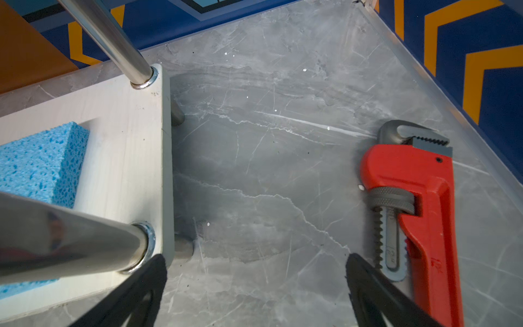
How far past the fingertips, in the pointing direction, is the blue sponge near (40, 160)?
Answer:
7.2 centimetres.
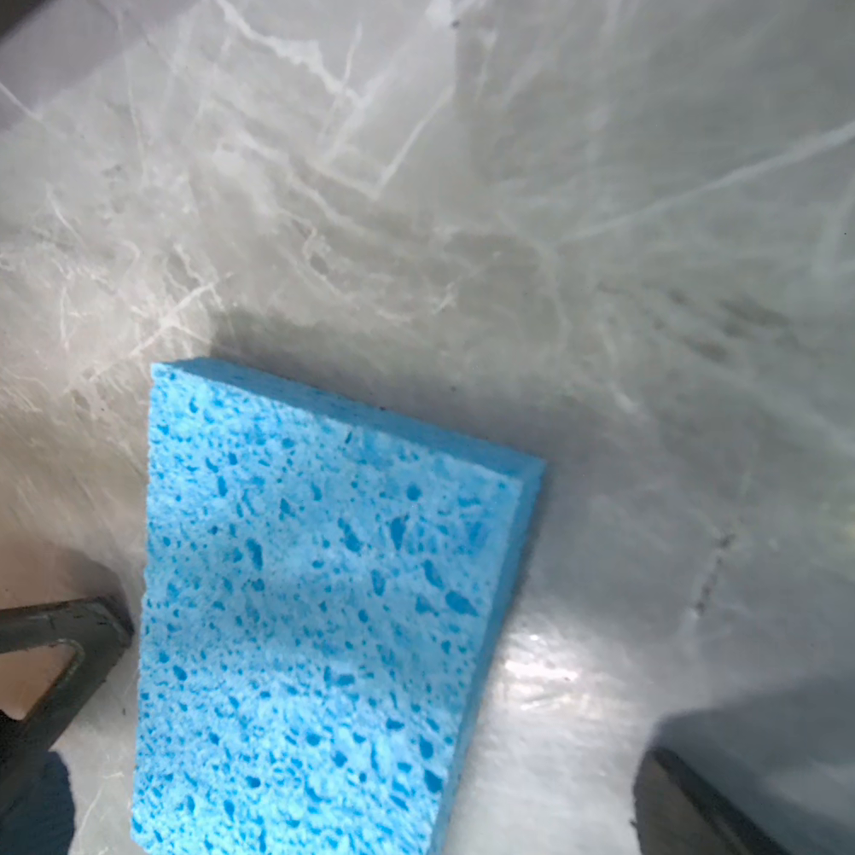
How far past the fingertips, in the pointing direction, is the skewed blue sponge near (339, 524)?
Answer:
2.3 centimetres.
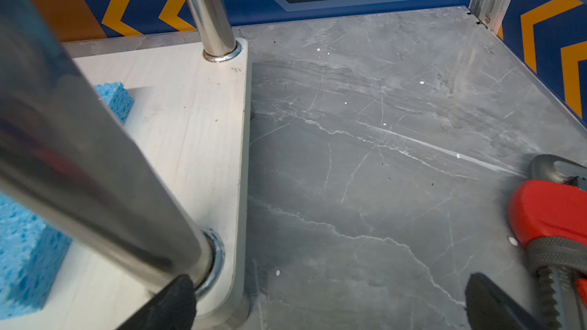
How far past the fingertips, in the pointing direction, is the skewed blue sponge near (7, 249)?
Answer:
1.6 centimetres.
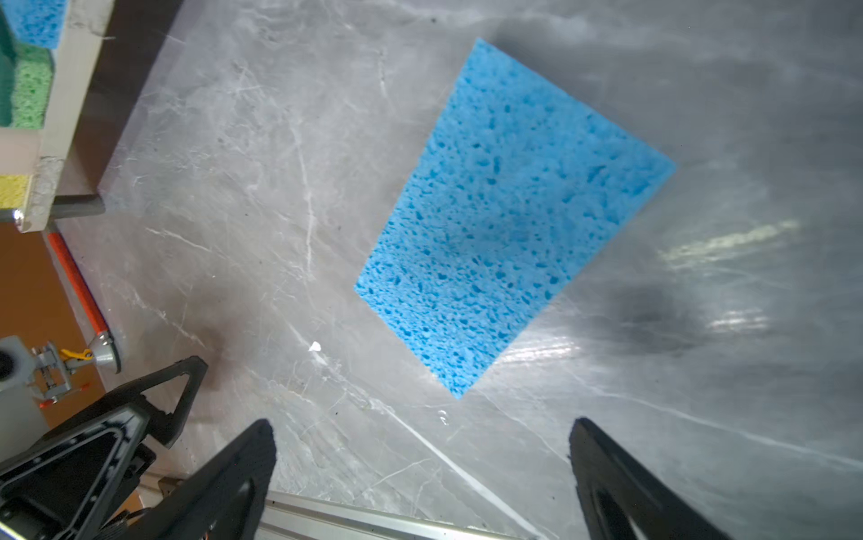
How far past the fingertips, in the pointing direction, is the skewed blue sponge near (531, 178)?
Answer:
5.1 centimetres.
